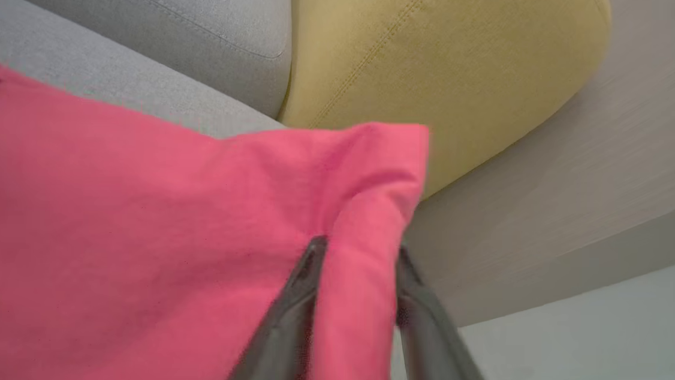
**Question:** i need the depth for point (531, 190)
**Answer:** 42 cm

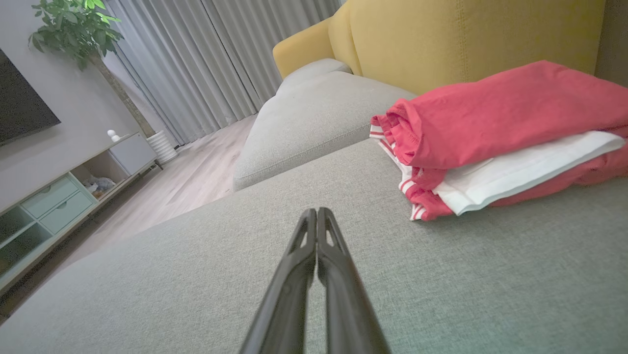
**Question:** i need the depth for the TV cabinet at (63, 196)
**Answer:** 176 cm

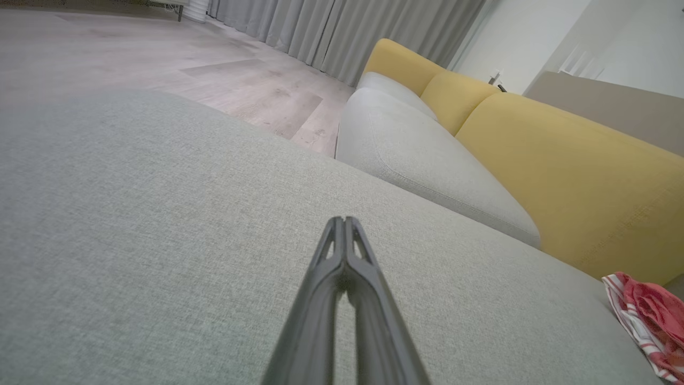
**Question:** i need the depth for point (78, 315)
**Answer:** 12 cm

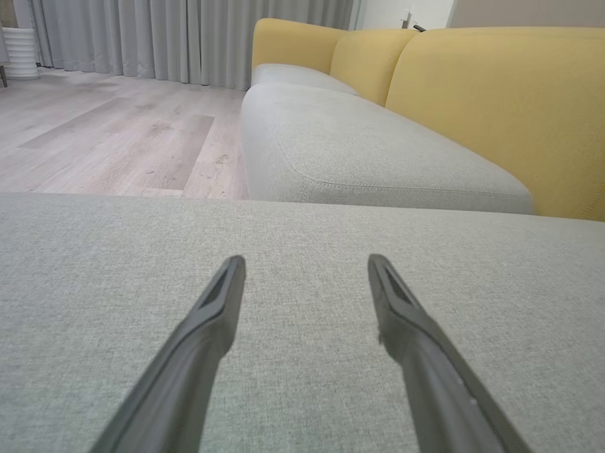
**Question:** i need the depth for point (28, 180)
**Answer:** 102 cm

